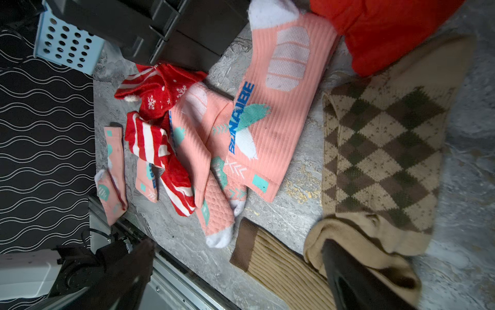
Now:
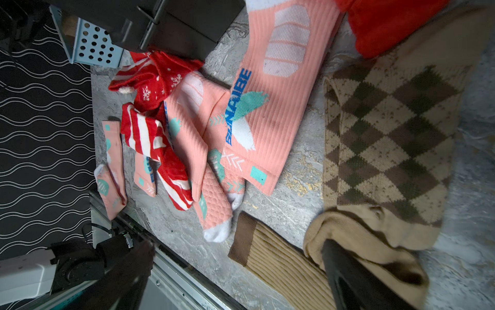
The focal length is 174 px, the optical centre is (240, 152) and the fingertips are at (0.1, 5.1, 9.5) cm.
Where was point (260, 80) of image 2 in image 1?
[262, 93]
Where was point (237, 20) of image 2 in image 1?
[240, 35]
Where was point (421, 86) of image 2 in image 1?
[411, 104]
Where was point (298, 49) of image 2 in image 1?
[299, 66]
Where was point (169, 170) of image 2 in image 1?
[173, 177]
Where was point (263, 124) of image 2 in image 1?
[265, 135]
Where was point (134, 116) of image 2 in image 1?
[139, 124]
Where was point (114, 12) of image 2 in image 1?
[126, 30]
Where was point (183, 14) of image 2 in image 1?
[190, 30]
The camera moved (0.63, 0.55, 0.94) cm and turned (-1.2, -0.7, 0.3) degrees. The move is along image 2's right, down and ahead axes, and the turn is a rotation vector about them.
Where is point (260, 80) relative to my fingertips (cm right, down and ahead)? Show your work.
Match in image 1: (262, 93)
Lens distortion: small
Without the rotation = (262, 93) rotated by (1.2, 0.7, -0.3) degrees = (264, 89)
Parallax in y = 89 - 80 = 9 px, too small to triangulate
Depth ≈ 19.6 cm
Right of the camera ≈ 2.2 cm
Down from the camera ≈ -7.6 cm
Offset = (right, down, depth) - fingertips = (2.2, -7.6, 19.6) - (0.1, 5.1, 9.5) = (2.1, -12.7, 10.1) cm
Between the fingers? no
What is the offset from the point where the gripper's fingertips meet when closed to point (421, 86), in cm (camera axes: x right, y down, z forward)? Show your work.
Match in image 1: (411, 104)
Lens distortion: small, but non-square pixels can throw off triangulation
Depth ≈ 12.8 cm
Right of the camera ≈ 13.4 cm
Down from the camera ≈ -4.5 cm
Offset = (right, down, depth) - fingertips = (13.4, -4.5, 12.8) - (0.1, 5.1, 9.5) = (13.3, -9.6, 3.3) cm
Between the fingers? no
